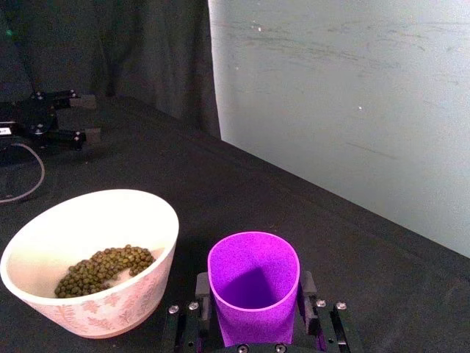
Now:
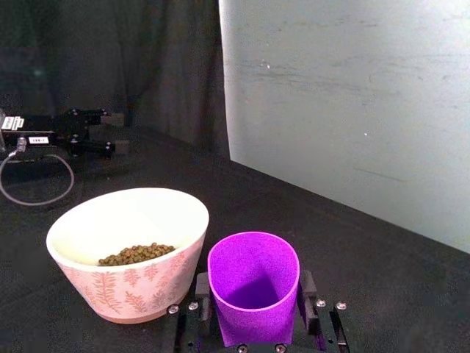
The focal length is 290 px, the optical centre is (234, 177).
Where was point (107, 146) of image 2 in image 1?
[76, 137]
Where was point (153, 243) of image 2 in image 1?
[127, 245]
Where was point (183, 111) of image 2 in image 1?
[169, 78]
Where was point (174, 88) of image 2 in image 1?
[158, 53]
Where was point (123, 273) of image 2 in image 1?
[80, 304]
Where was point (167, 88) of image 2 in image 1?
[151, 53]
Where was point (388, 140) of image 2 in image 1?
[382, 115]
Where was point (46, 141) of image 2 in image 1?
[8, 132]
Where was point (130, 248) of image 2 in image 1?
[102, 251]
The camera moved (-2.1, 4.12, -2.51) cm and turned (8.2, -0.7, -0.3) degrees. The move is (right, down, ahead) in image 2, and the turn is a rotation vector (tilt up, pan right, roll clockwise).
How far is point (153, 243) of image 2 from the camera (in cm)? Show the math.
Same point in image 1: (127, 245)
Lens distortion: small
Without the rotation = (127, 245) rotated by (-8.2, 0.7, 0.3) degrees = (126, 290)
Shift in y = 290 - 243 = 47 px
Pixels from centre = 290 - 177 = 113 px
Depth = (focal length * move down - pixels from centre * move ahead) / shift = (290 * 4.12 - 113 * (-2.51)) / 47 = (1194.8 - (-283.63)) / 47 = 1478.43 / 47 = 31.5 cm
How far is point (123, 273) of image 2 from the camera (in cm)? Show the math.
Same point in image 1: (80, 304)
Lens distortion: small
Without the rotation = (80, 304) rotated by (-8.2, 0.7, 0.3) degrees = (72, 355)
Shift in y = 355 - 273 = 82 px
Pixels from centre = 355 - 177 = 178 px
Depth = (focal length * move down - pixels from centre * move ahead) / shift = (290 * 4.12 - 178 * (-2.51)) / 82 = (1194.8 - (-446.78)) / 82 = 1641.58 / 82 = 20.0 cm
